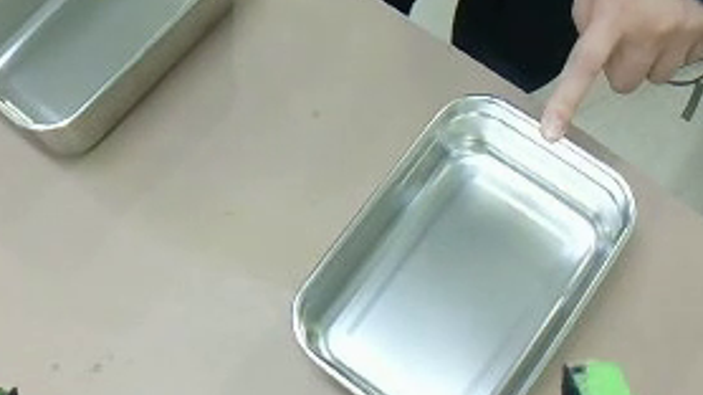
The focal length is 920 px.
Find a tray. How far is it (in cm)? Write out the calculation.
Location: (443, 300)
Opposite edges: (369, 203), (562, 337)
Size in pixels = sqrt((562 - 369)**2 + (337 - 203)**2) = 235 px
Actual size ~ 13.7 cm
Distance from the camera = focal length * actual size / size in pixels = 920 * 13.7 / 235 = 53.6 cm
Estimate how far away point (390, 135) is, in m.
0.568
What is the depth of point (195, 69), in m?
0.601
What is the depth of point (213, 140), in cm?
58.0
